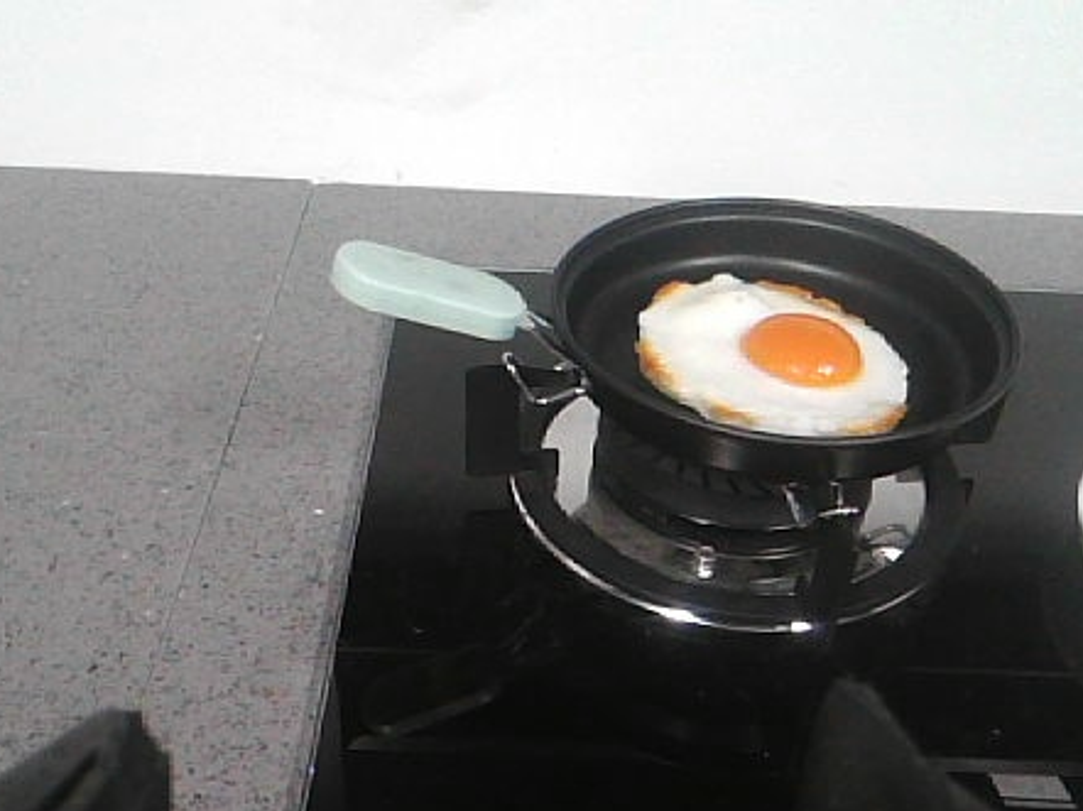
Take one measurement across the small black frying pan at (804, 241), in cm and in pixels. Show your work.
Real size: about 22.4 cm
Edges: (331, 272), (1012, 374)
Apparent size = sqrt((1012 - 331)^2 + (374 - 272)^2) = 689 px
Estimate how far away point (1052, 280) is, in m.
0.64
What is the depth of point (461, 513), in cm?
47.1
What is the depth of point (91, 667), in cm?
40.8
